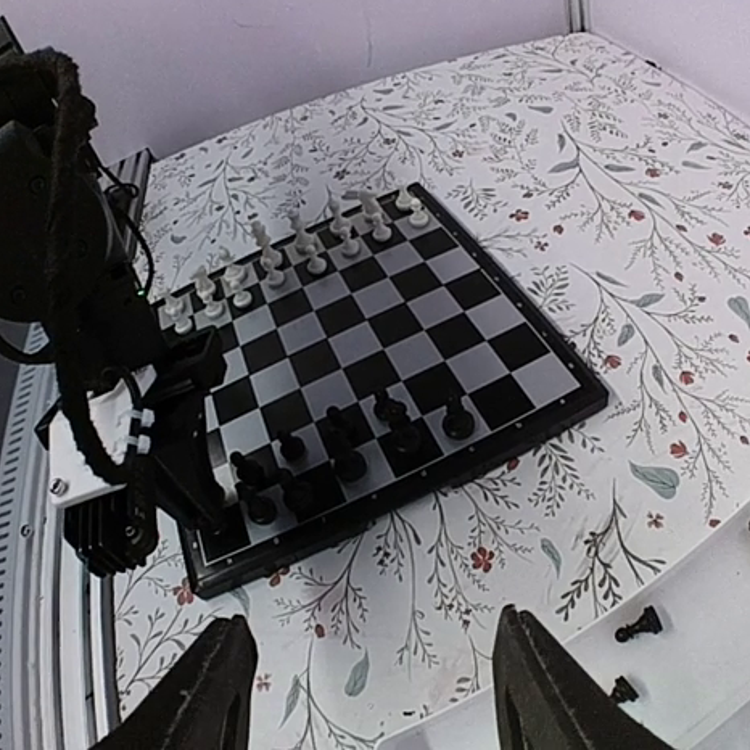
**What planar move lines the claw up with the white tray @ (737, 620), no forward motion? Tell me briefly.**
19.7 centimeters right and 13.2 centimeters down.

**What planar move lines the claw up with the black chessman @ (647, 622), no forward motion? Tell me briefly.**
14.2 centimeters right and 12.9 centimeters down.

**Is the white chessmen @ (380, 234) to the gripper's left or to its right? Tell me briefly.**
Hmm, right.

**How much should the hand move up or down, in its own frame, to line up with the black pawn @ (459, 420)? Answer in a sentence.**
Move the gripper 8.2 centimeters down.

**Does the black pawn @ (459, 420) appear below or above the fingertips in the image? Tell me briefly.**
In the image, the black pawn @ (459, 420) is above the fingertips.

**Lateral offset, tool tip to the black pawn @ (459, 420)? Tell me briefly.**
From here, 5.7 centimeters right.

